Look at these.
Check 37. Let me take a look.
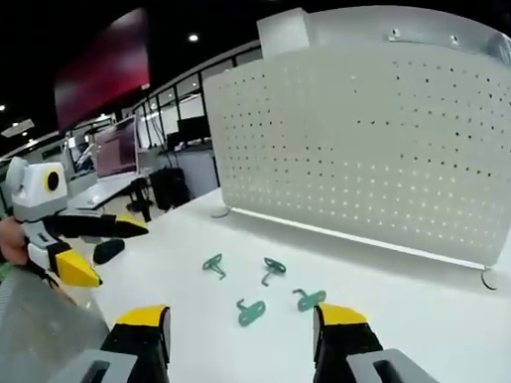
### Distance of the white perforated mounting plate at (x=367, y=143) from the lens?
Roughly 0.31m.

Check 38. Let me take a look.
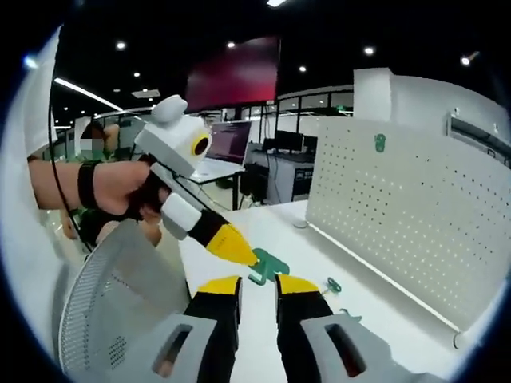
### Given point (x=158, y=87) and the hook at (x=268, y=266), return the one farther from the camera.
Point (x=158, y=87).

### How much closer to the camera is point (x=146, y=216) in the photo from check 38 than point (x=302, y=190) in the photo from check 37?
0.27m.

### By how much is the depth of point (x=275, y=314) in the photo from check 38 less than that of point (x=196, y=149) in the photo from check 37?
2.27m.

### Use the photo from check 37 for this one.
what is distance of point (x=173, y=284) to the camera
Roughly 0.32m.

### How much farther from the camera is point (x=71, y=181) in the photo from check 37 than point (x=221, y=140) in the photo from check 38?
1.96m.

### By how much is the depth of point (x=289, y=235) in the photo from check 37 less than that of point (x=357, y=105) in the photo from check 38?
1.68m.

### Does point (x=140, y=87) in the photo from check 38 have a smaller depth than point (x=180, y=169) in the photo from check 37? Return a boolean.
False

